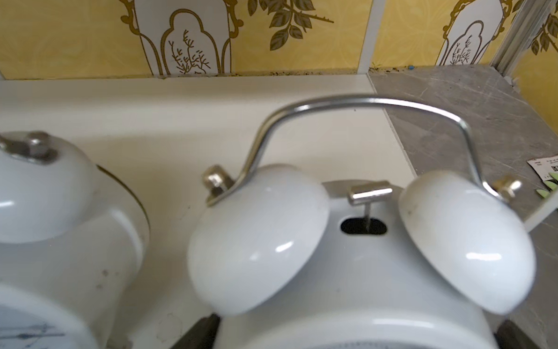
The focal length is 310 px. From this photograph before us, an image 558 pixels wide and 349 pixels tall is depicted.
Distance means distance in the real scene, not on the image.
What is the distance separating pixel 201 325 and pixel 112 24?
51.6 centimetres

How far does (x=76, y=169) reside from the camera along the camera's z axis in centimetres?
10.9

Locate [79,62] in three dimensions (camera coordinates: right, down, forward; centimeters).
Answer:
(-28.5, -15.8, 53.8)

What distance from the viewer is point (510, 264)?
0.060 metres

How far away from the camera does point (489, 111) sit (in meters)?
0.514

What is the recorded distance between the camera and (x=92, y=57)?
1.757ft

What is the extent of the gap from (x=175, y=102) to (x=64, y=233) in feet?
0.541

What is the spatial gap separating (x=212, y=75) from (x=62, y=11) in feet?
0.658

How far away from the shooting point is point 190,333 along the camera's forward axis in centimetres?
9.2

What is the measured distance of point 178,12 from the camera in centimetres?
49.8

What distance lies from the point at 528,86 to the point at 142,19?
2.471ft

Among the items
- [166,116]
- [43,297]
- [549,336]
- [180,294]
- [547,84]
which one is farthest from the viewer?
[547,84]

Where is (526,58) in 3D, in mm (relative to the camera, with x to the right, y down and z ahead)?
(555, -245, 591)

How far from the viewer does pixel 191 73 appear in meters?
0.575

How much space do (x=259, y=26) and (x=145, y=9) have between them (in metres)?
0.159

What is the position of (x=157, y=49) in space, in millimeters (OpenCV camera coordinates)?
(-180, -185, 537)

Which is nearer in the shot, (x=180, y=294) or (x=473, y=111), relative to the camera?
(x=180, y=294)

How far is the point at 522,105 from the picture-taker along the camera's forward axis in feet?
1.743

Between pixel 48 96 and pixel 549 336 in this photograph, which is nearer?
pixel 48 96

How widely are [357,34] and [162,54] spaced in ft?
1.090

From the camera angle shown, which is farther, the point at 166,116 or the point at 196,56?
the point at 196,56

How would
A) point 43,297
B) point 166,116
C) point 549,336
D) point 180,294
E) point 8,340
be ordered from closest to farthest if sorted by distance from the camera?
point 43,297 → point 8,340 → point 180,294 → point 166,116 → point 549,336

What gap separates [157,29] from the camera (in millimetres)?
514
